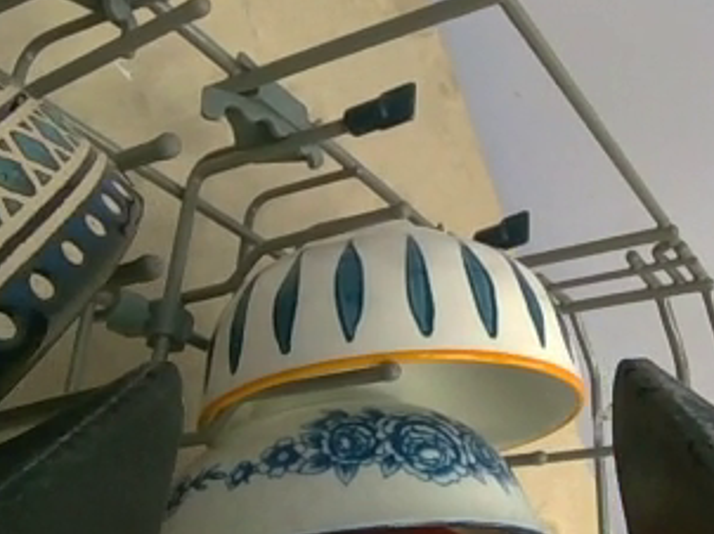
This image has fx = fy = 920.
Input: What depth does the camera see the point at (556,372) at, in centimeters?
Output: 23.8 centimeters
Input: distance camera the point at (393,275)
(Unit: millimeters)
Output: 231 millimeters
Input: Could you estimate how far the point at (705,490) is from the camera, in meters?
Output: 0.095 meters
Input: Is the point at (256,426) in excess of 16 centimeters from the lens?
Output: yes
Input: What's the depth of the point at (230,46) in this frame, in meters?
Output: 0.392 meters
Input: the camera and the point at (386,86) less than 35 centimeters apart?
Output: no
